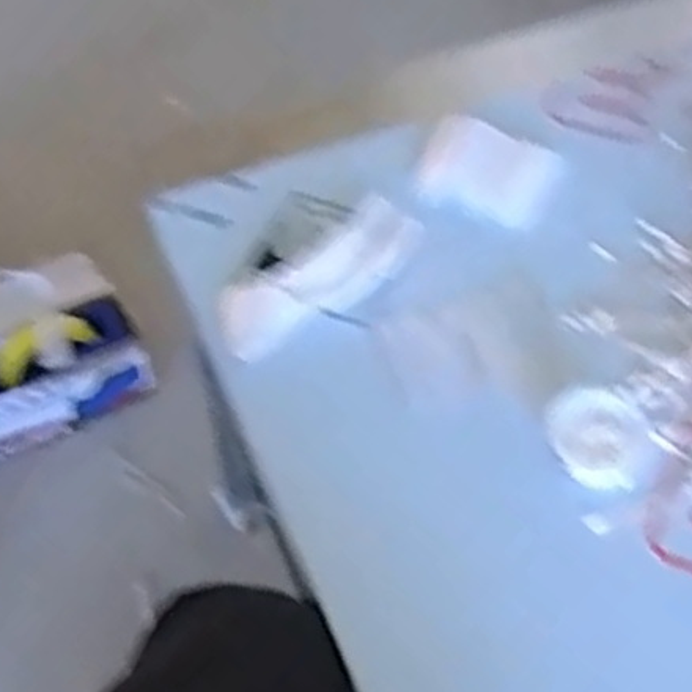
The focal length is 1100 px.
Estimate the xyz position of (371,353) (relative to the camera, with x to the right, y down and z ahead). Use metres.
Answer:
(0.015, 0.005, 0.661)

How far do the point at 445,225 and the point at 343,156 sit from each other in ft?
0.298

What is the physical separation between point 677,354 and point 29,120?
1.237 metres

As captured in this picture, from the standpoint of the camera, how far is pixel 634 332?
676 millimetres

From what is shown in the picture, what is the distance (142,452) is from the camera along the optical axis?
1.148 metres

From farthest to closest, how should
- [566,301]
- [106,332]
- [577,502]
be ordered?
[106,332] > [566,301] > [577,502]

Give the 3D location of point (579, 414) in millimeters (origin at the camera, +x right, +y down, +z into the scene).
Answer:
(128, 38, 607)

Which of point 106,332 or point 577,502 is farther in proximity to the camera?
point 106,332

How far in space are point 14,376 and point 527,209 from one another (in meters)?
0.596

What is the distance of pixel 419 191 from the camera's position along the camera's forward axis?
0.734 metres

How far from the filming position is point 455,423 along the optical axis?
641 millimetres

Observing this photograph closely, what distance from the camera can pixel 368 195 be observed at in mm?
726

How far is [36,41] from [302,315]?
1.191 metres

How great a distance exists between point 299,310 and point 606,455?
0.200m

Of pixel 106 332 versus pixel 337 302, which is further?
pixel 106 332

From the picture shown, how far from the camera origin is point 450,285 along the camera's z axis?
0.684m

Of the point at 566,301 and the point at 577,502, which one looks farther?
the point at 566,301

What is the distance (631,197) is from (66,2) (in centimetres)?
121.9

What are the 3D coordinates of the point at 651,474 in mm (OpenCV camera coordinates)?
(169, 71, 611)

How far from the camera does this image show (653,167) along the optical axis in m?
0.738

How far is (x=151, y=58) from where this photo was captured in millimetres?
1686

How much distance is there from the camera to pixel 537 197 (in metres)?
0.730

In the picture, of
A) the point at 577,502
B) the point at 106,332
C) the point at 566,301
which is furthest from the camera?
the point at 106,332
